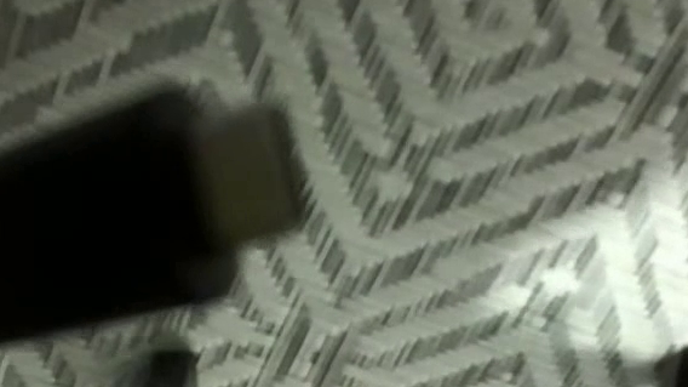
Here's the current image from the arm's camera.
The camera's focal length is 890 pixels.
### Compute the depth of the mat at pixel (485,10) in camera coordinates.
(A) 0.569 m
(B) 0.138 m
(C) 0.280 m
B

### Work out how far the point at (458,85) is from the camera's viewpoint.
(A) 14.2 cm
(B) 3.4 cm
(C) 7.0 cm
A

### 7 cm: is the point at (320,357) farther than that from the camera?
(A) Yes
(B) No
A

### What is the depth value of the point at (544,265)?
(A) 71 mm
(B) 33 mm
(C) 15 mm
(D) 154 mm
D

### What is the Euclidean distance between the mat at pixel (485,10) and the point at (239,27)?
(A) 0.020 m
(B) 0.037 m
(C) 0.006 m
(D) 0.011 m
B

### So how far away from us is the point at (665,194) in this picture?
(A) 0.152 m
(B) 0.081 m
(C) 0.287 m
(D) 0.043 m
A

